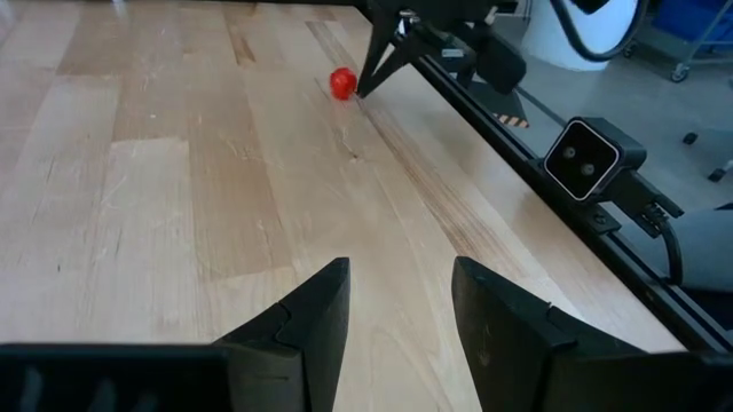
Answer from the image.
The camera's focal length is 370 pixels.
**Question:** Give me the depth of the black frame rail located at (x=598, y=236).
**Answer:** 24.4 centimeters

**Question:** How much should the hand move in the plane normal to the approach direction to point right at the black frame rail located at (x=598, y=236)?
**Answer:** 14.1 centimeters right, 4.4 centimeters down

